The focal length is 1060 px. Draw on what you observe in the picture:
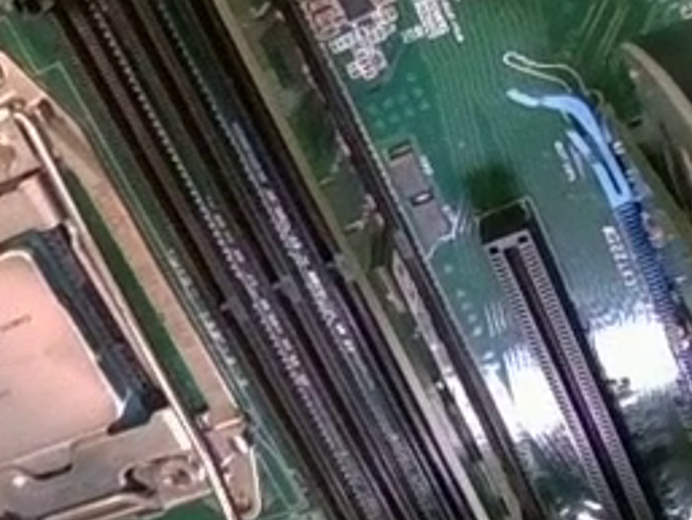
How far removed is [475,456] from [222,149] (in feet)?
0.24

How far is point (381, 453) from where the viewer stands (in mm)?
198

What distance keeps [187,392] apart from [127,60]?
0.206 feet

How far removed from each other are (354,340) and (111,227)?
0.05 m

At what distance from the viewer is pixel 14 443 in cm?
19.7

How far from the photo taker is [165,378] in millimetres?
192

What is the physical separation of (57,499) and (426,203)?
0.09 m

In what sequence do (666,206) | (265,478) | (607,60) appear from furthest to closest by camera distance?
1. (265,478)
2. (607,60)
3. (666,206)

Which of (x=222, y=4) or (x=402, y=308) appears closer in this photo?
(x=222, y=4)

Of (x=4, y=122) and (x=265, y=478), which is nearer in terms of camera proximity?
(x=4, y=122)

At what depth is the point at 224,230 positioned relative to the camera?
0.596 ft

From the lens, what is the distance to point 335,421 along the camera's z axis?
196mm

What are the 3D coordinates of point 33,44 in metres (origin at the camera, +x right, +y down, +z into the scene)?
(-0.052, -0.036, 0.172)

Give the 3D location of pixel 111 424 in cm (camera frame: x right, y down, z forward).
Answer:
(-4.4, 3.1, 19.5)

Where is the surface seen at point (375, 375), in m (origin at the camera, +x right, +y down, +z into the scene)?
(0.005, 0.020, 0.190)

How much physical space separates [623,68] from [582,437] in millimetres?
62

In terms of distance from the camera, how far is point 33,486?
20.2cm

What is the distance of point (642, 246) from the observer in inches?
6.84

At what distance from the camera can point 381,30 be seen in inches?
6.67

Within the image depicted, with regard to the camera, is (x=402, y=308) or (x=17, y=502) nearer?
(x=402, y=308)

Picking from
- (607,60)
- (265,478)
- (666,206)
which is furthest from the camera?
(265,478)

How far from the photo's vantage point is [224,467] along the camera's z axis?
203mm

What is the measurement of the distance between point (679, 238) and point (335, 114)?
0.06 m
